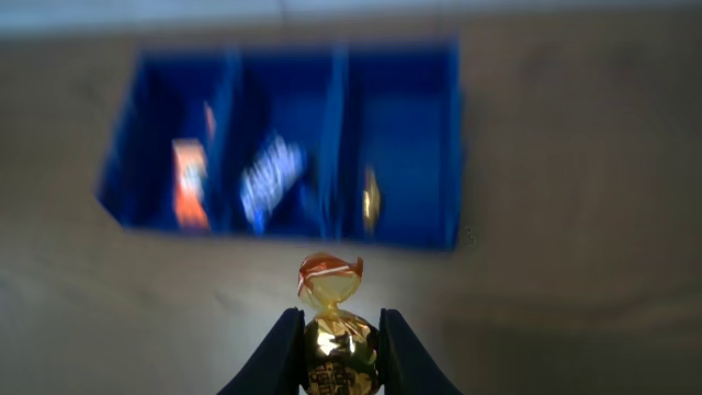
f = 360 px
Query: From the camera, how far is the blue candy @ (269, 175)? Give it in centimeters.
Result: About 29.5 centimeters from the camera.
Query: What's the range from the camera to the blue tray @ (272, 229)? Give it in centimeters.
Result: Estimated at 31.2 centimeters.
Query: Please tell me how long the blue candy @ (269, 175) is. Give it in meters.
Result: I'd say 0.069 meters.
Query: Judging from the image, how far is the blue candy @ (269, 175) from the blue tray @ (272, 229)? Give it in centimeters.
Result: Roughly 5.0 centimeters.
